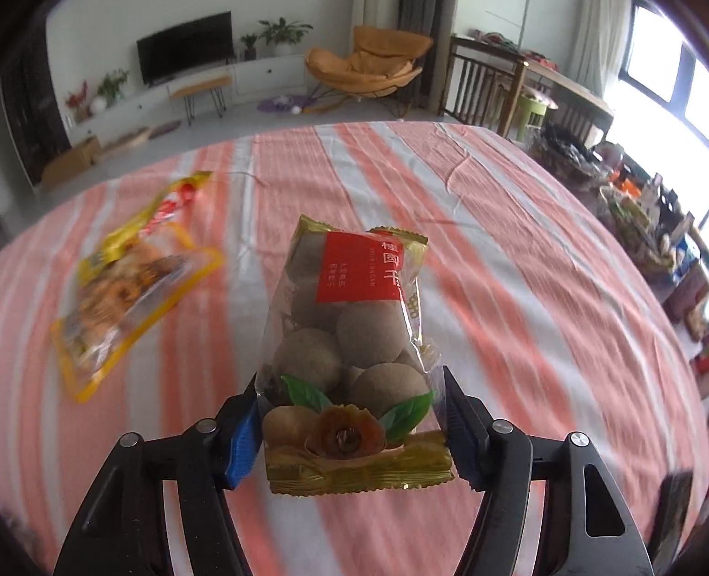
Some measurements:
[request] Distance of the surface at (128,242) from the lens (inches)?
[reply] 7.0 in.
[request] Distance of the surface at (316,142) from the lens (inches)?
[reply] 12.7 in.
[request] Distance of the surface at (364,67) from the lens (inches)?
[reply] 59.6 in.
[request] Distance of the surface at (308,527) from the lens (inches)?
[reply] 3.9 in.
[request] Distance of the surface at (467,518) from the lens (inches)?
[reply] 4.0 in.
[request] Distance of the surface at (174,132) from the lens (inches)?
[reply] 66.0 in.
